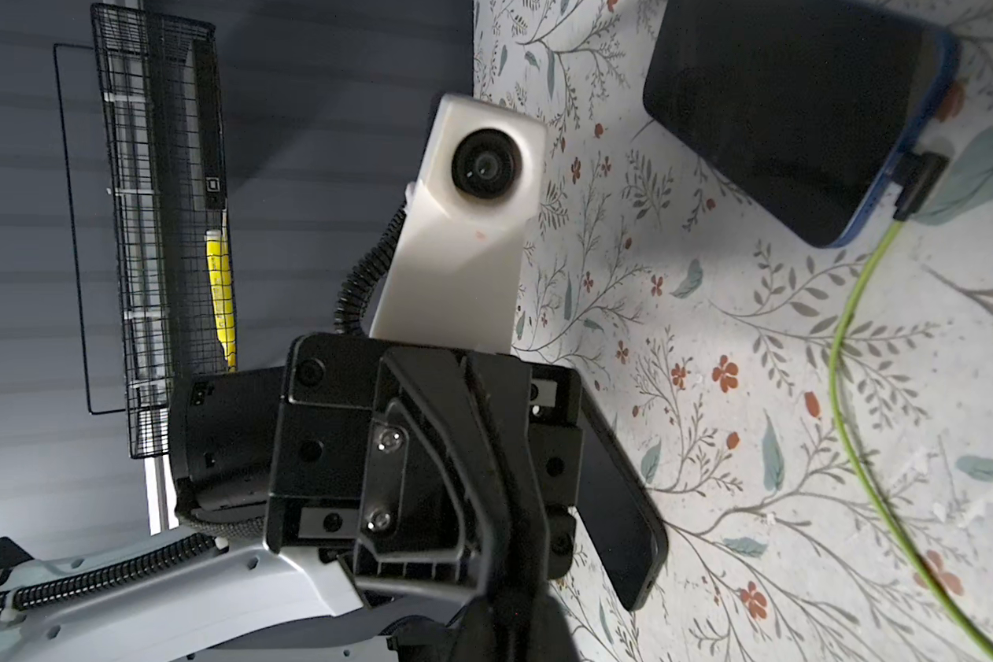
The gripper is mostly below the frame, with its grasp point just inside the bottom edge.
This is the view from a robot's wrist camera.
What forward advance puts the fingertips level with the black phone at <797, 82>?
0.158 meters from the fingertips.
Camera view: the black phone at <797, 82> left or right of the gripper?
Right, that's it.
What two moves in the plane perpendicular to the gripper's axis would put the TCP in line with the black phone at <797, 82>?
It's 0.104 meters right and 0.076 meters up.
